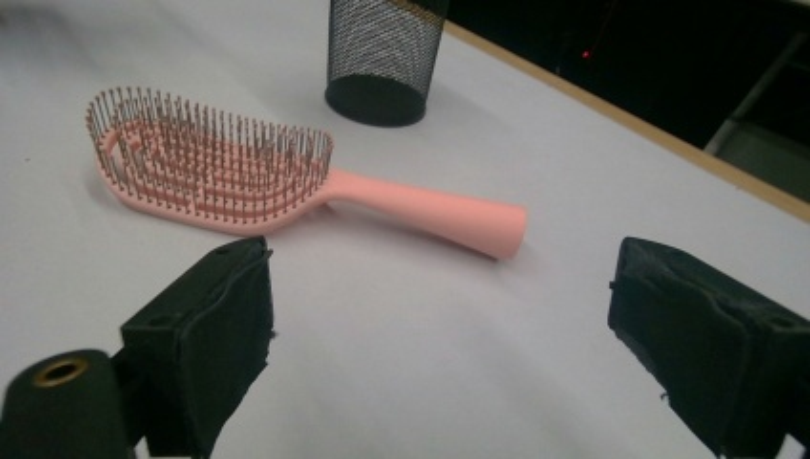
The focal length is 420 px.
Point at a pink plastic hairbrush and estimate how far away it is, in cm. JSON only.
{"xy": [226, 173], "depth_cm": 21.6}
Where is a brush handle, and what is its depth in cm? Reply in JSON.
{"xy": [482, 224], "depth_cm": 20.7}
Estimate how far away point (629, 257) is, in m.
0.088
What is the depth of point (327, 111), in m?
0.313
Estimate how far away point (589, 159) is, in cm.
32.8
